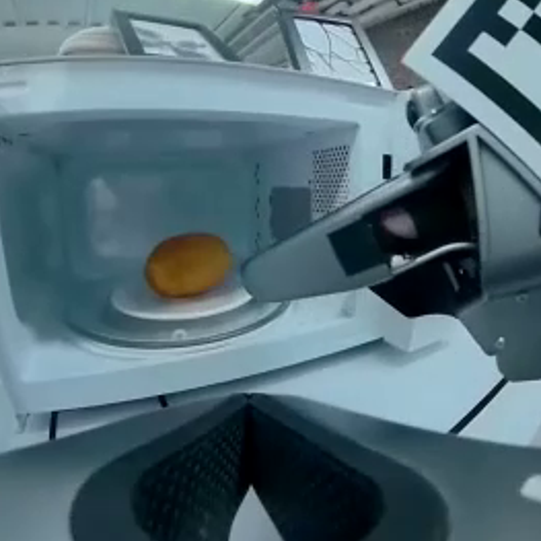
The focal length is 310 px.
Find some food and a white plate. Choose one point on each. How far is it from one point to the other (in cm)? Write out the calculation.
Food: pixel (186, 266), depth ≈ 30.7 cm
White plate: pixel (130, 299), depth ≈ 31.2 cm
Offset in the image plane ≈ 7.1 cm
Depth offset = 31.2 - 30.7 = 0.5 cm
Total distance = sqrt(offset in the image plane^2 + depth offset^2) = sqrt(7.1^2 + 0.5^2) = 7.1 cm
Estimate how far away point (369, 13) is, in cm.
235.4
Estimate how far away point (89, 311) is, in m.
0.299
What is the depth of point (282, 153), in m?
0.385
